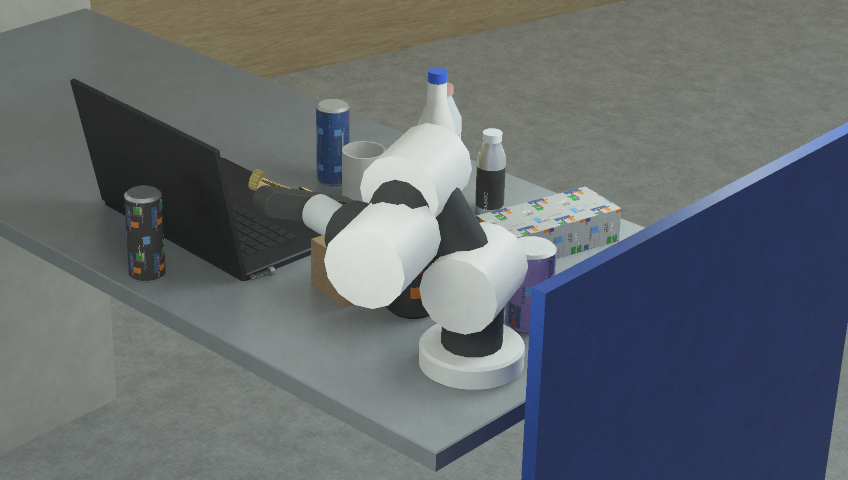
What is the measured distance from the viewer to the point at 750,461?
249.1cm

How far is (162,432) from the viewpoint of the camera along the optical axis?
393.0cm

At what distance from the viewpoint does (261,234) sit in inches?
106.27

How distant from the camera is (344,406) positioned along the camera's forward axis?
7.545 ft

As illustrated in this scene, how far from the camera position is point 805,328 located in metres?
2.48

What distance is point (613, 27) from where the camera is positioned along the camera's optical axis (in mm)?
6308

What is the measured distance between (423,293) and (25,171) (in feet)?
2.98

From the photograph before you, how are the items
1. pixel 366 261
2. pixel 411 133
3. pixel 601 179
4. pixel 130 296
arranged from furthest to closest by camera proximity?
pixel 601 179 > pixel 130 296 > pixel 411 133 > pixel 366 261

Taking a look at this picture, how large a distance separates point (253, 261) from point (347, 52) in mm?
3392

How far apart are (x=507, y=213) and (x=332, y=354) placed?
0.42 m

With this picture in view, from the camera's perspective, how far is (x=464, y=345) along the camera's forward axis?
233.5 centimetres

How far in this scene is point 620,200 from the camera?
16.535 feet

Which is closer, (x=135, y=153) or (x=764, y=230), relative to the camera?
(x=764, y=230)

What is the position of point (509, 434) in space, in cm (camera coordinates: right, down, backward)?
(18.9, 43.0, -395.2)

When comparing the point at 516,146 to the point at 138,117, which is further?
the point at 516,146

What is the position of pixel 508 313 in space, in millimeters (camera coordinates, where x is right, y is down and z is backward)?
(117, 102, -2472)

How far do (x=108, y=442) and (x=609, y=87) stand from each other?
2.49m
